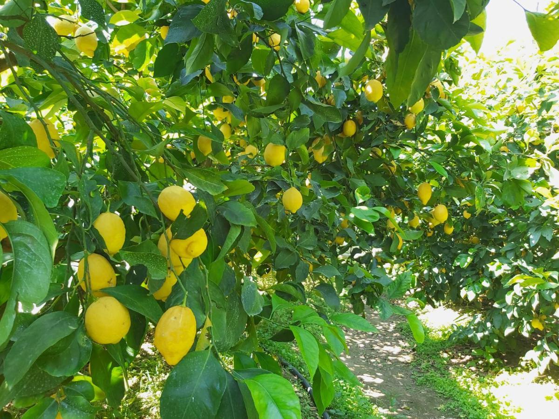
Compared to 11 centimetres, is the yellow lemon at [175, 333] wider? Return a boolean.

false

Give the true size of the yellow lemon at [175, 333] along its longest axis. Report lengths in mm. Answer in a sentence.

Physically, the yellow lemon at [175, 333] is about 87 millimetres in length.

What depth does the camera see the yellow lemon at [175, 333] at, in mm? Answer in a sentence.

The yellow lemon at [175, 333] lies at roughly 765 millimetres from the camera.

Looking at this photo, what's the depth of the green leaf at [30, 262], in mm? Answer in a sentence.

The green leaf at [30, 262] has a depth from the camera of 602 millimetres.

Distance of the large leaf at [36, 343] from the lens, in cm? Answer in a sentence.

From the lens, the large leaf at [36, 343] is about 65 centimetres away.

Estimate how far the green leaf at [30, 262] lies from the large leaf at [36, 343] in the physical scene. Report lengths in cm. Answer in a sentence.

As the crow flies, the large leaf at [36, 343] to the green leaf at [30, 262] is 12 centimetres.

